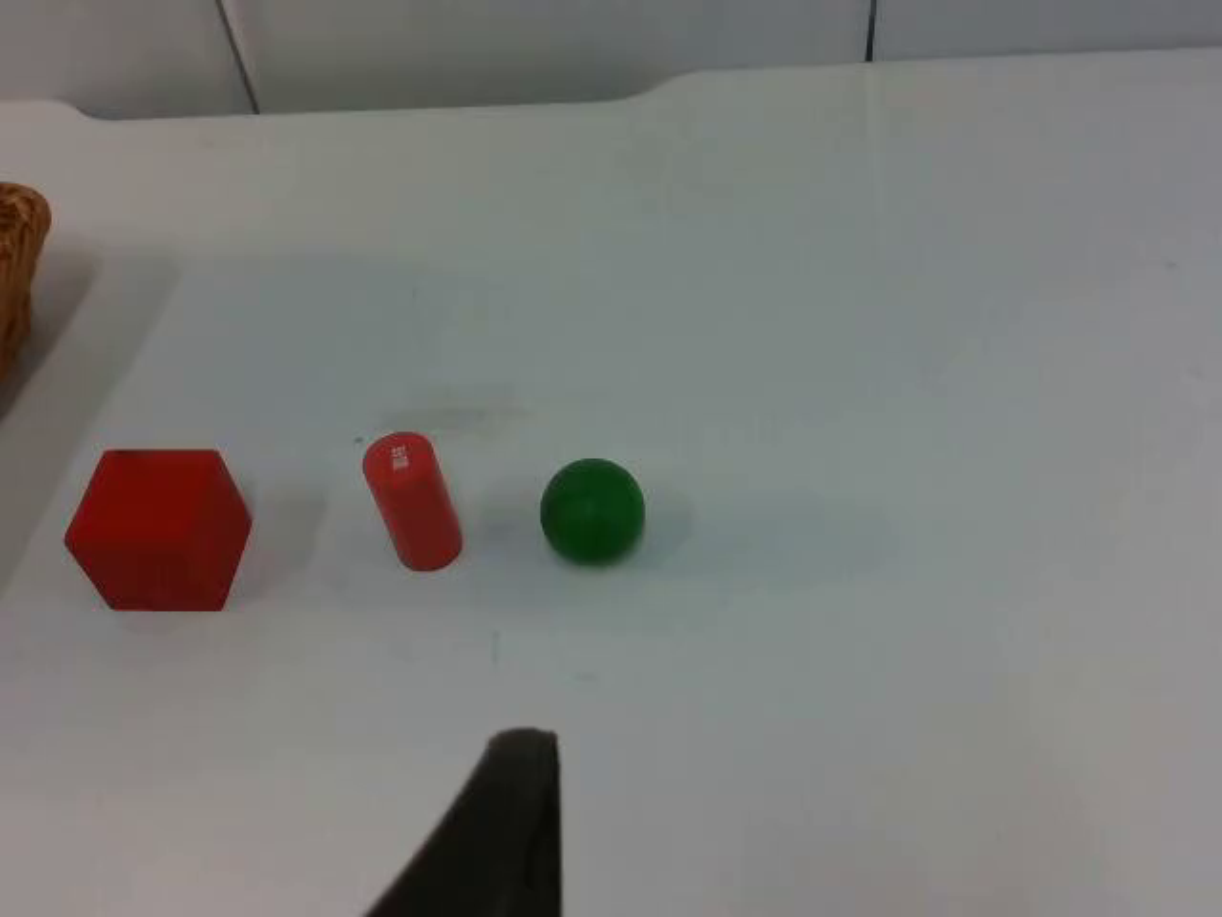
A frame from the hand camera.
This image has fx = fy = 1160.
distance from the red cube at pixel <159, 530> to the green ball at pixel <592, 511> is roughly 0.169 m
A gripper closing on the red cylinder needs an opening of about 0.027 m.
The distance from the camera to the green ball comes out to 0.463 m.
